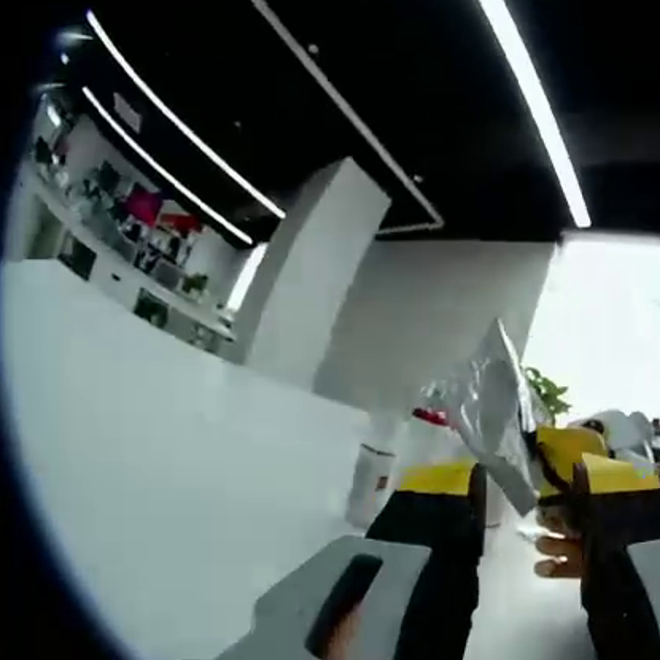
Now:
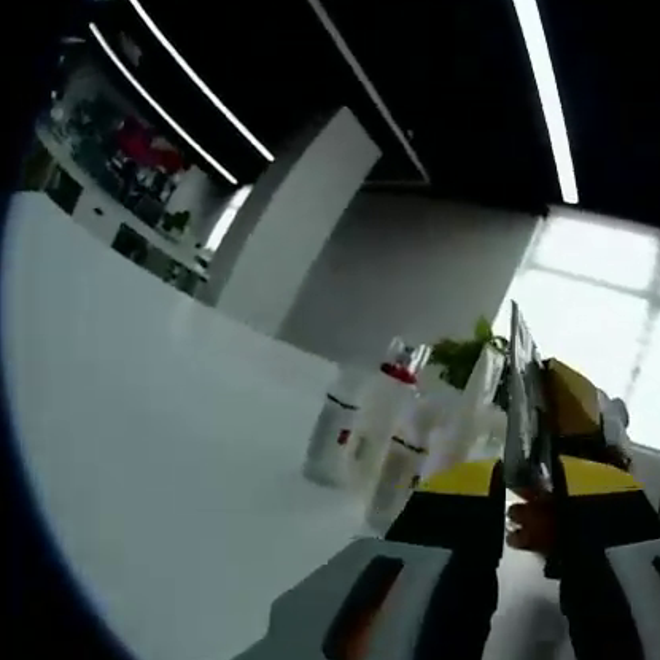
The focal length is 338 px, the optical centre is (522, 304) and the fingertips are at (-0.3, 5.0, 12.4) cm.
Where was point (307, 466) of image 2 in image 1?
[349, 516]
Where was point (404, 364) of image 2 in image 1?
[435, 408]
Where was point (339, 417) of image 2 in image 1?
[376, 465]
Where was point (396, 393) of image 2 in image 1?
[431, 436]
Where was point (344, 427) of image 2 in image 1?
[382, 474]
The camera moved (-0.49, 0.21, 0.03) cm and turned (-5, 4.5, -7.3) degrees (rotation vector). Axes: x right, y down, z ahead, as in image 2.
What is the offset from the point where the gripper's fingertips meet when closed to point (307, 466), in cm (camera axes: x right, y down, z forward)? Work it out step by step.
In image 1: (349, 516)
Lens distortion: too large to triangulate
Estimated depth ≈ 23.5 cm
Right of the camera ≈ -19.5 cm
Down from the camera ≈ 14.8 cm
From the fingertips = (right, down, depth) − fingertips = (-19.5, 14.8, 23.5) − (-0.3, 5.0, 12.4) = (-19.2, 9.8, 11.1) cm
Between the fingers? no
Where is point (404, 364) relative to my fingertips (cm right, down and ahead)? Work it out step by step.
In image 1: (435, 408)
Lens distortion: small
With the camera's turn undone = (435, 408) rotated by (5, -4.5, 7.3) degrees = (397, 365)
Disparity in x = 397 − 404 = -7 px, too small to triangulate
Estimated depth ≈ 35.3 cm
Right of the camera ≈ -12.9 cm
Down from the camera ≈ 6.7 cm
From the fingertips = (right, down, depth) − fingertips = (-12.9, 6.7, 35.3) − (-0.3, 5.0, 12.4) = (-12.6, 1.7, 22.9) cm
Between the fingers? no
